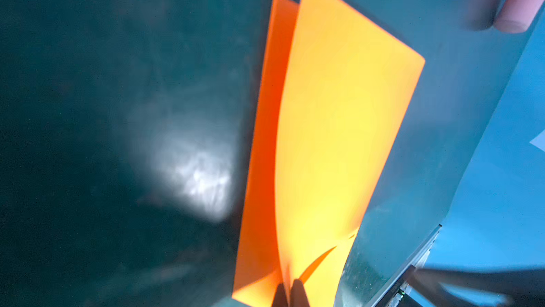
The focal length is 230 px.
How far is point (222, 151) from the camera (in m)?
0.066
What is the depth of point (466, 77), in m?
0.218
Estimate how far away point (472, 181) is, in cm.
51.9
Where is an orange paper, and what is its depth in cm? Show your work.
Pixel: (331, 110)
Edges: (248, 304), (355, 11)
Apparent size = √((355 - 248)² + (304 - 11)²) = 312 px
True size ≈ 11.6 cm
Distance = focal length · true size / apparent size = 230 · 11.6 / 312 = 8.6 cm
